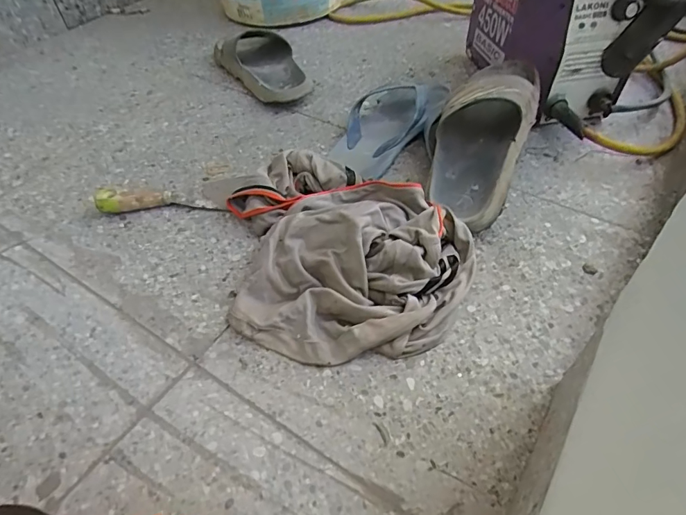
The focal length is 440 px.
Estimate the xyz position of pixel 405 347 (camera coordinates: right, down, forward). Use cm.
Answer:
(5.8, 8.3, 41.2)

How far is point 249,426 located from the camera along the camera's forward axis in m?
0.379

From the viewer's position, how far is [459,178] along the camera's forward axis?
543mm

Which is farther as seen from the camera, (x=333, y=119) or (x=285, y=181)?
(x=333, y=119)

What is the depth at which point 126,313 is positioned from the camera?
46.1cm

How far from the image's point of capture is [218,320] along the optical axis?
45.2cm

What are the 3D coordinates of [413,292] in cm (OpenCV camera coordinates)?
(6.8, 3.4, 42.6)

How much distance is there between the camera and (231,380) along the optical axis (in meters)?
0.408

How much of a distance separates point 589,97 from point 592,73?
3.8 cm

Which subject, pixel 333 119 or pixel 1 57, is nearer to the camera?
pixel 333 119

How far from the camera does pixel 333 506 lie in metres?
0.337

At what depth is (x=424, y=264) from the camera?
428mm

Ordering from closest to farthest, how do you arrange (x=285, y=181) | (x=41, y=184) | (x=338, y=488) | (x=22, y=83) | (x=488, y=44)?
(x=338, y=488), (x=285, y=181), (x=41, y=184), (x=488, y=44), (x=22, y=83)

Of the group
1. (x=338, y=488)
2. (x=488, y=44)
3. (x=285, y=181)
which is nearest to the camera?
(x=338, y=488)

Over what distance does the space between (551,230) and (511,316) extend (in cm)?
14.0

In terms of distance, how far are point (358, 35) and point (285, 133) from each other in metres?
0.355

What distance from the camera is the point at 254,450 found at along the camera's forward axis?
0.365 meters

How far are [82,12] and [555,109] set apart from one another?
1.020m

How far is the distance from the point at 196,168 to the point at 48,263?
217 mm

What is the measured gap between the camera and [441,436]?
368 millimetres

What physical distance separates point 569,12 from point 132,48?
2.630ft

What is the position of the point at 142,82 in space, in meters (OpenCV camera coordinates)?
(-0.356, -0.310, 0.786)
